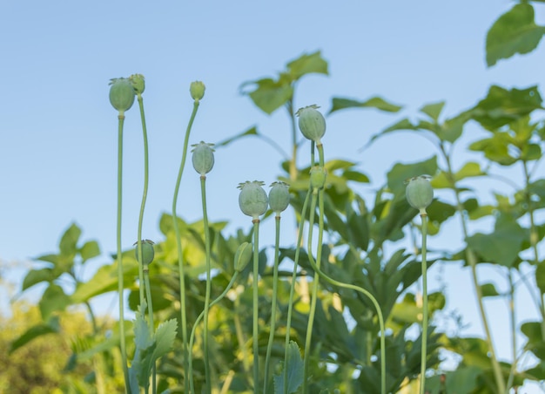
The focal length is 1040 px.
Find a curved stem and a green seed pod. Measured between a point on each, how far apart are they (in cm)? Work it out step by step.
Curved stem: pixel (118, 252), depth ≈ 133.1 cm
Green seed pod: pixel (252, 199), depth ≈ 133.2 cm
Gap in the image plane ≈ 18.5 cm
Depth gap = 133.2 - 133.1 = 0.1 cm
Distance = √(gap in the image plane² + depth gap²) = √(18.5² + 0.1²) = 18.5 cm
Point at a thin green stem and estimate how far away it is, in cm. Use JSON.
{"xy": [144, 192], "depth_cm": 138.6}
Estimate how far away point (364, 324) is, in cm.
193.7
